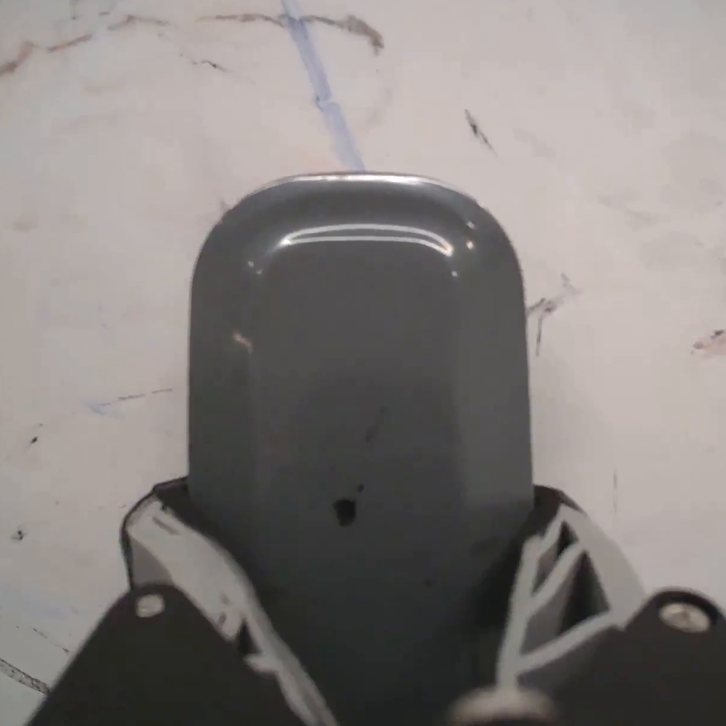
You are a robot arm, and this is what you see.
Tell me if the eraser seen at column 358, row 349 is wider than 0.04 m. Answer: yes
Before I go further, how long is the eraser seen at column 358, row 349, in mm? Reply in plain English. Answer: In real life, the eraser seen at column 358, row 349 is about 92 mm long.
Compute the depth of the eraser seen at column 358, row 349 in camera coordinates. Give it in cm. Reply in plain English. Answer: From the viewpoint of this photo, the eraser seen at column 358, row 349 is 9.4 cm away.
